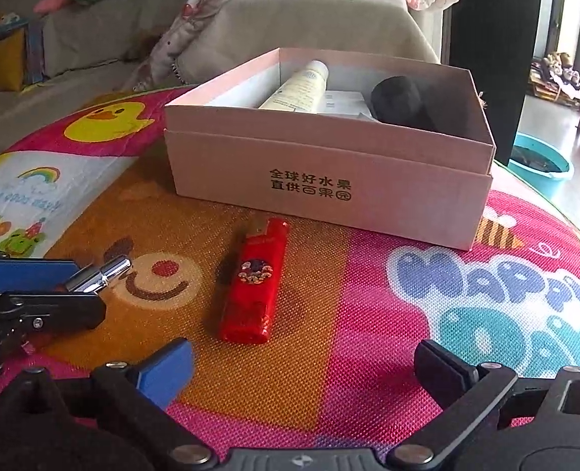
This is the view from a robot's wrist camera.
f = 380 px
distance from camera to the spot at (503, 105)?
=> 89.0cm
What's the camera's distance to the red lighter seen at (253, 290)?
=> 17.3cm
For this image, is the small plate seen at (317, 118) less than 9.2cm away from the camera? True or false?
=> not in this picture
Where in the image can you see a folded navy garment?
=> folded navy garment not visible
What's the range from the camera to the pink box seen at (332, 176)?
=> 20.8cm
